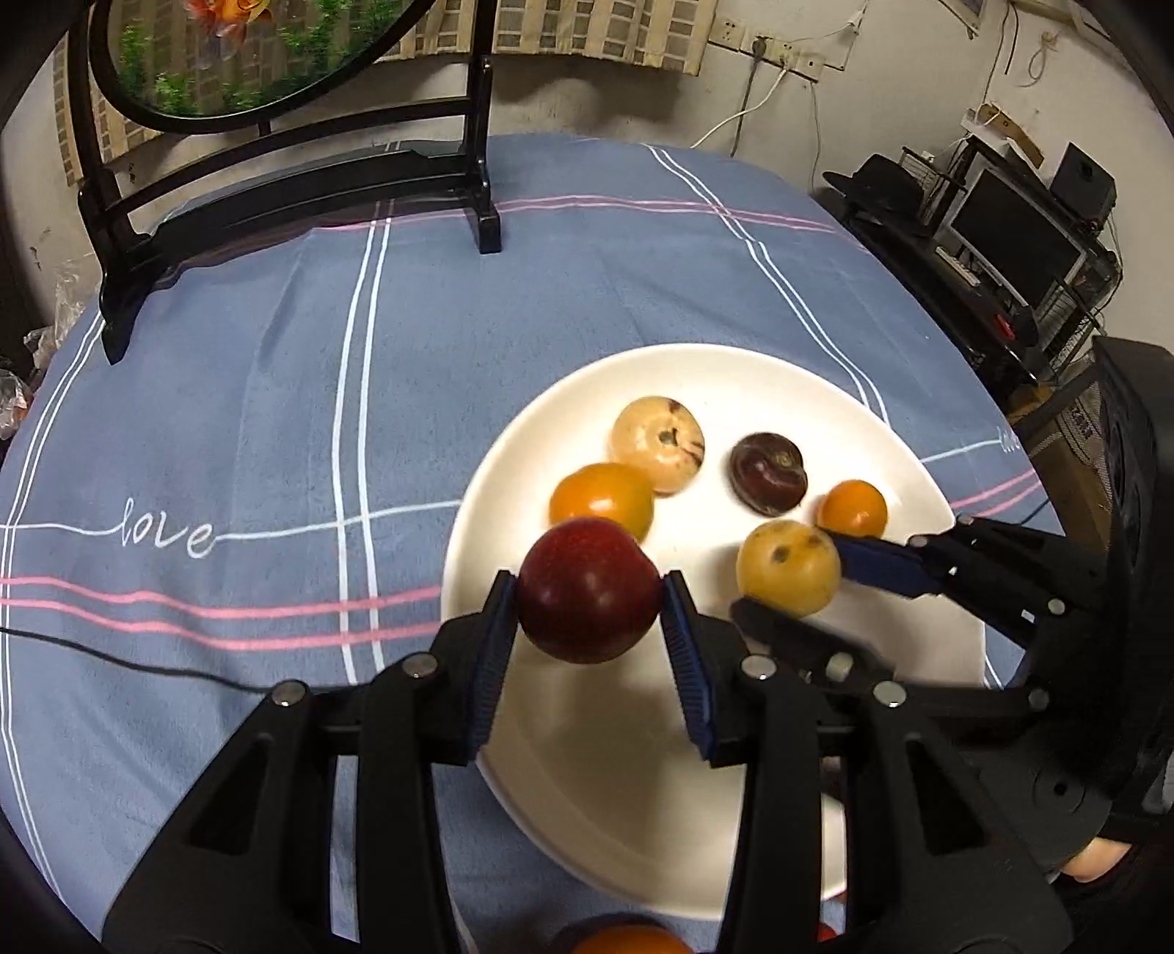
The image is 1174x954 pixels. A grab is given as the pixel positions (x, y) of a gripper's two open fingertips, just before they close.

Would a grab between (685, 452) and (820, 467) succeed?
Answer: No

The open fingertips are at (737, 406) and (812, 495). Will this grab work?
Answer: No

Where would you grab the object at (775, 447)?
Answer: [[715, 436], [809, 524]]

